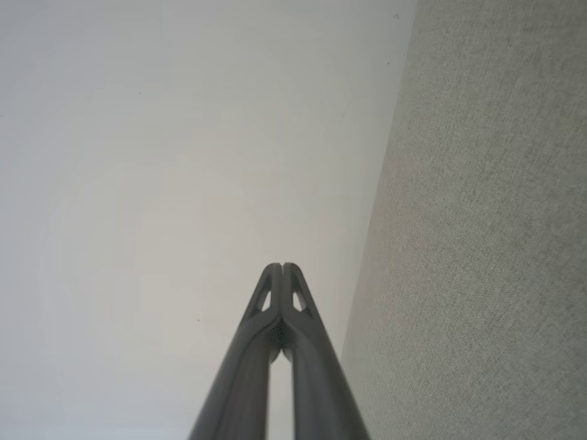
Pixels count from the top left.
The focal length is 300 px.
Question: distance camera the surface at (353, 218)
Measure in cm. Round it. Write numbers in words.
Answer: sixty-six centimetres

Question: Looking at this photo, what's the depth of the surface at (332, 118)? Measure in cm. Round it. Write numbers in words.
Answer: fifty-six centimetres

Question: I need to know which of the surface at (51, 118) and the surface at (447, 102) is farther from the camera.
Answer: the surface at (51, 118)

Question: I'd like to know how much farther the surface at (409, 201) is than the surface at (545, 66) from where the camera is. Measure in cm. Round it. Write numbers in words.
Answer: thirteen centimetres

